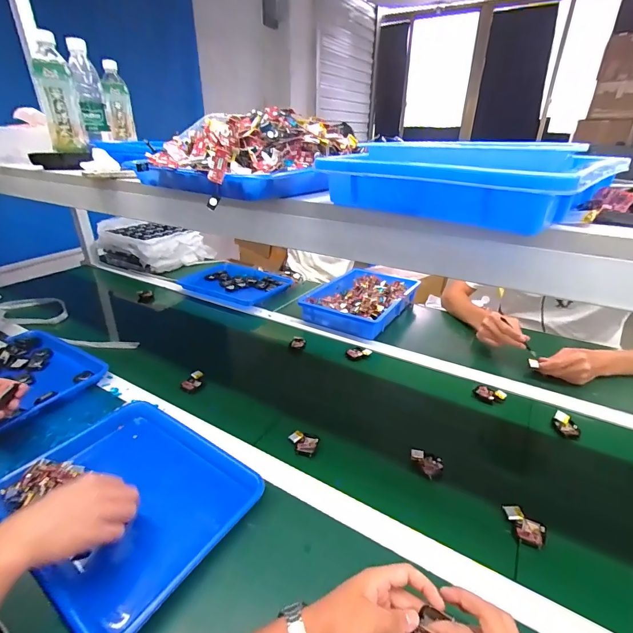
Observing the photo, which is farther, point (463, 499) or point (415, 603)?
point (463, 499)

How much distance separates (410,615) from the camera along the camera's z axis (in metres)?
0.360

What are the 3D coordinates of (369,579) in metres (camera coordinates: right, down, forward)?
(0.055, 0.272, 0.377)

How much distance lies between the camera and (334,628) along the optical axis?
0.340 meters

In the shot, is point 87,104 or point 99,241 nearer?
point 87,104

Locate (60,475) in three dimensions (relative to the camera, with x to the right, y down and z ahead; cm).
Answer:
(-37.9, 23.5, 53.8)

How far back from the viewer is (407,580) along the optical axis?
1.226 feet

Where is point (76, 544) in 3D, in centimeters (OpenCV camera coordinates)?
(-25.8, 24.5, 39.1)

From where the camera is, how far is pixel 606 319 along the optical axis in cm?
97.8

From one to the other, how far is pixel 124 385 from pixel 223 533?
41.5cm

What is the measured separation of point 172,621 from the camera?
1.374 feet

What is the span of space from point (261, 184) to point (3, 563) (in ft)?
1.456

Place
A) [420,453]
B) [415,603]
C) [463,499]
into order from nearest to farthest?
[415,603] → [463,499] → [420,453]

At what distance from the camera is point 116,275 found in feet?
4.669

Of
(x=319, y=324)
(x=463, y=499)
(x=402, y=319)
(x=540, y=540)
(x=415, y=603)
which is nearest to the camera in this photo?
(x=415, y=603)

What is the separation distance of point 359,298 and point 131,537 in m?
0.723

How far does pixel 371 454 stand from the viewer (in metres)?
0.585

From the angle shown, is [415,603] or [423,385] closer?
[415,603]

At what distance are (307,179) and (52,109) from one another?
0.558 metres

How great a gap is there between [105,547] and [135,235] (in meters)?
1.099

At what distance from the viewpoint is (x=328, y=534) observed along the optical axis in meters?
0.520

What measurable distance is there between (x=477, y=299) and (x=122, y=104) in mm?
1489

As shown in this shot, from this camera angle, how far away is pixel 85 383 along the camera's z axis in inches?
28.70
